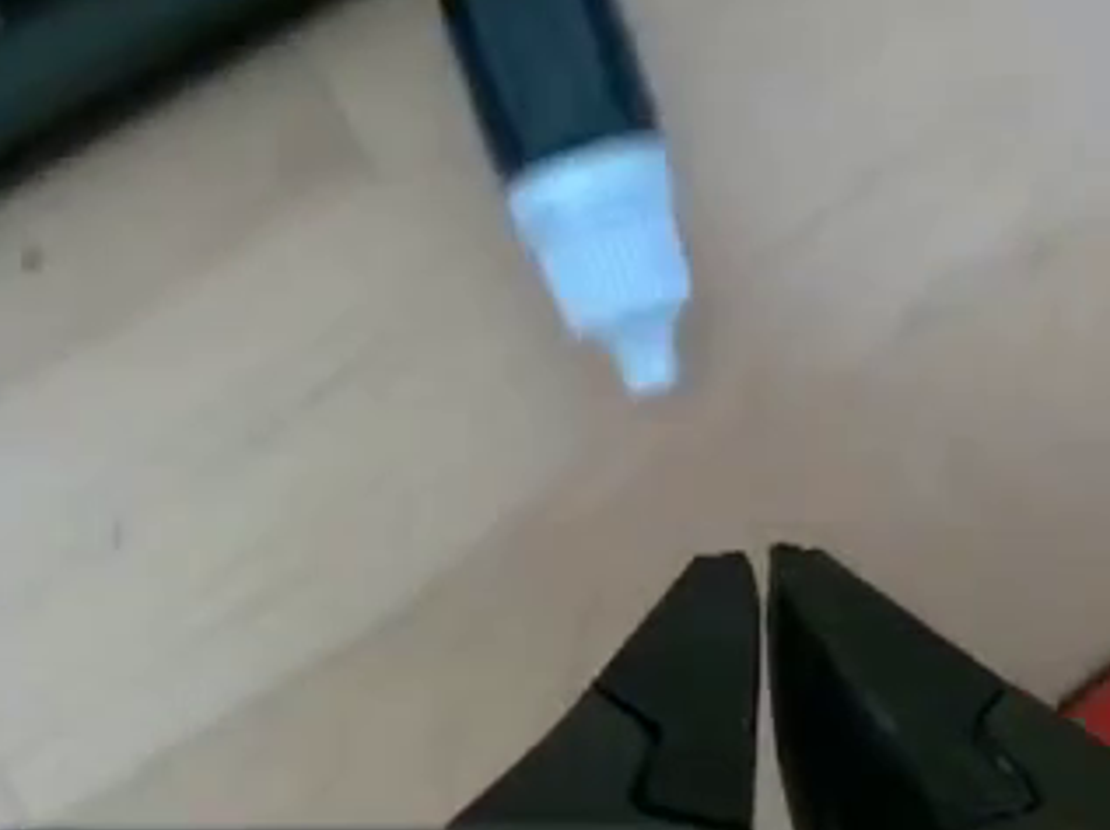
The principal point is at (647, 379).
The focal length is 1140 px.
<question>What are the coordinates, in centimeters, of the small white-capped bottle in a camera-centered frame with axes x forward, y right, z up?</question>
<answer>[12.0, -1.1, 3.6]</answer>
